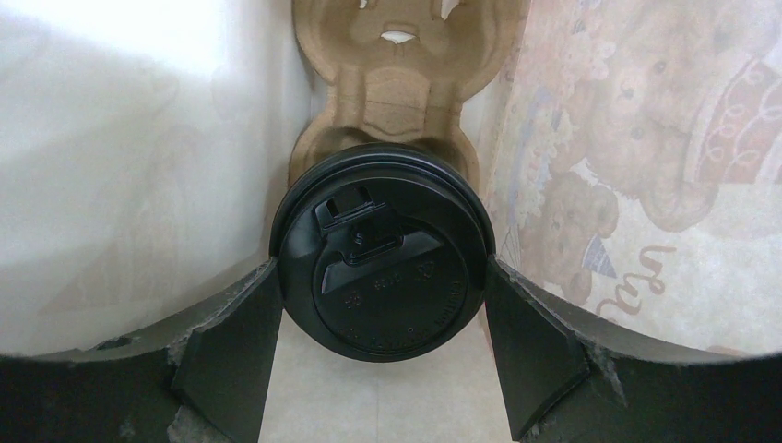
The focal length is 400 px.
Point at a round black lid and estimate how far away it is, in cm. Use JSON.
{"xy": [381, 245], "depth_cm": 14.1}
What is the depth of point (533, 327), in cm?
9.7
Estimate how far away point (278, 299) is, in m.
0.134
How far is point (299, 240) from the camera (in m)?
0.138
